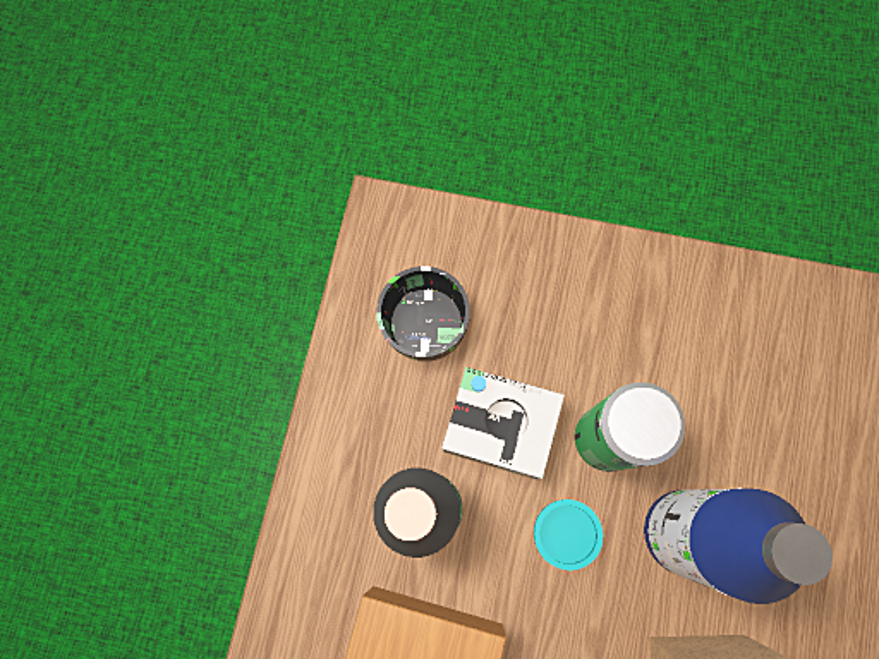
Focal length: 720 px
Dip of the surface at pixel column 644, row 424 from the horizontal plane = 0°
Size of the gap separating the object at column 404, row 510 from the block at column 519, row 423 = 1.8 centimetres
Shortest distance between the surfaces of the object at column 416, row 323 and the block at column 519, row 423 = 2.0 centimetres
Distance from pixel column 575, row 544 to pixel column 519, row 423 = 10.7 centimetres
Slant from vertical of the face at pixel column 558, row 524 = 90°
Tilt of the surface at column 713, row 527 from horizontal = 64°
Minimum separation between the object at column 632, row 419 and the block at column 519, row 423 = 1.9 centimetres
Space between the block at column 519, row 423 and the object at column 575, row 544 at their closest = 2.1 centimetres
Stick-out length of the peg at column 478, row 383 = 0.8 centimetres
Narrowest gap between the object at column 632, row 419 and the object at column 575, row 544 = 2.9 centimetres
